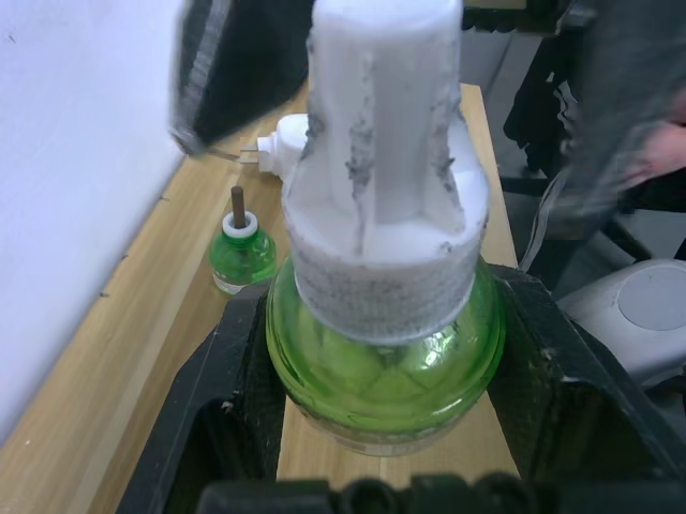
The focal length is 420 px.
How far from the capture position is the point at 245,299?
0.260 feet

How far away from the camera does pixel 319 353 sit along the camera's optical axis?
0.219 ft

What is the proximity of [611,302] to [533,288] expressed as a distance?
333 millimetres

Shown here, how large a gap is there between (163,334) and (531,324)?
24.6 cm

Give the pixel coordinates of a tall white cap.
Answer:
(375, 193)

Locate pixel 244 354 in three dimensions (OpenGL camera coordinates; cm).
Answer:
(-1.6, -1.5, -6.5)

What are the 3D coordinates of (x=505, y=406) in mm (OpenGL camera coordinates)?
(28, -26, -75)

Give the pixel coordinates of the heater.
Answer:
(287, 145)

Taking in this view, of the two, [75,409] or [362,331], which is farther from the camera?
[75,409]

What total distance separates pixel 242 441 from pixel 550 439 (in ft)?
0.155

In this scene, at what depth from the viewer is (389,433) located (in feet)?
0.222

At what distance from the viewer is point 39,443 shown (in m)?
0.221

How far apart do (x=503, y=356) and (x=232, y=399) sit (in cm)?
4.6

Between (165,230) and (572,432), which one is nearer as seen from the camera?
(572,432)

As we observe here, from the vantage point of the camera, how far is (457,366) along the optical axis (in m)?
0.067

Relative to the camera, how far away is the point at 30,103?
0.247 metres

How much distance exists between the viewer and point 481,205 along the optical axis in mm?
59

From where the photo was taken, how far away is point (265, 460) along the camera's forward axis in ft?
0.223

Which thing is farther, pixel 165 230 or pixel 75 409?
pixel 165 230
